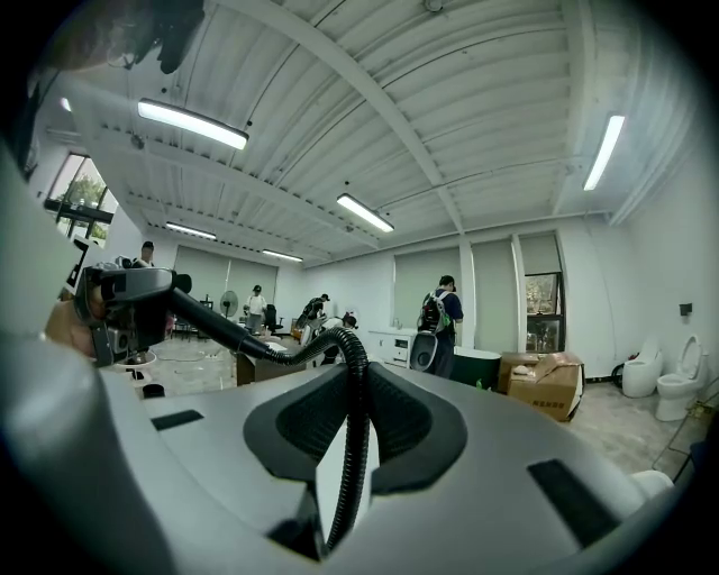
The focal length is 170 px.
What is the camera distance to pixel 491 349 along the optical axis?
8.035 ft

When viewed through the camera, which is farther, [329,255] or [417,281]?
[329,255]

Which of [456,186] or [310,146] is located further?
[456,186]

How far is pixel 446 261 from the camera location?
126.70 inches

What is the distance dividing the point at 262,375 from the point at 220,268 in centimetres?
483.6

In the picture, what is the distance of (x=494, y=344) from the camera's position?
2.433 meters

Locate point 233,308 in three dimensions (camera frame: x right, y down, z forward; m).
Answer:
(-3.677, 0.678, 4.122)

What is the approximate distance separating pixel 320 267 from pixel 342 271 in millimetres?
1015

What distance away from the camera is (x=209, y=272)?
13.161 feet

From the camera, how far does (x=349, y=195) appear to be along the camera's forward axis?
196.9 centimetres

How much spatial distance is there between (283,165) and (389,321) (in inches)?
136.06

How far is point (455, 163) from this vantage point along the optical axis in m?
1.590

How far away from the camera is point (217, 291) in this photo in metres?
4.184

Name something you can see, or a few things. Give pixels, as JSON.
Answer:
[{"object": "ribbed hose", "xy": [355, 427]}]

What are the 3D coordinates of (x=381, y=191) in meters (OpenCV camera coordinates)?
(0.276, -1.350, 2.270)

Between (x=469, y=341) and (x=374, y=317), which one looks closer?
(x=469, y=341)

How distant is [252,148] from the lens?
142.0 cm

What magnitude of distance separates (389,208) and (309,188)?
1.302 m
